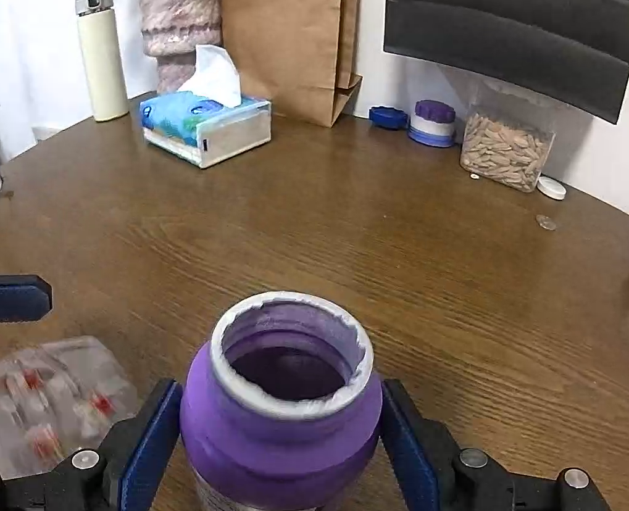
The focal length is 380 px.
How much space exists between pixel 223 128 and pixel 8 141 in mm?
1548

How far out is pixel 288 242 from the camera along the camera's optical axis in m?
0.294

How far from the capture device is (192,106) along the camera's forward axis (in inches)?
14.99

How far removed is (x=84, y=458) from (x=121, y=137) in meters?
0.500

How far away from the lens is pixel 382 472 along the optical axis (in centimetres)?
16.1

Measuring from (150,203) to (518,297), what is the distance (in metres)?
0.327

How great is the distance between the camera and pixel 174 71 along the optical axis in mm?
522

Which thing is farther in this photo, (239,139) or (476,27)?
(239,139)

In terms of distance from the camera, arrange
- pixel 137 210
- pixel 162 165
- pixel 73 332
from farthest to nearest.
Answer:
1. pixel 162 165
2. pixel 137 210
3. pixel 73 332

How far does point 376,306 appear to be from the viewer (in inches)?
9.72

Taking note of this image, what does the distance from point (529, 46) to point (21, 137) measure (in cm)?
163.2

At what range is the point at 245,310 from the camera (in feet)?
0.328

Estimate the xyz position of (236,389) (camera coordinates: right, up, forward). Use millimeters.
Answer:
(-17, -30, 80)

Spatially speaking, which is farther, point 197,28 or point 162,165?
point 197,28

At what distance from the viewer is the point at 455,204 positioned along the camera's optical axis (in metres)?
0.355

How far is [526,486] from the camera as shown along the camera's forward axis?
0.220 feet

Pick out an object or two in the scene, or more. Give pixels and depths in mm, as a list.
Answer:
- purple jar (279, 421): 78 mm

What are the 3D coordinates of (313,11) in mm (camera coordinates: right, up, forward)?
(6, 318, 419)
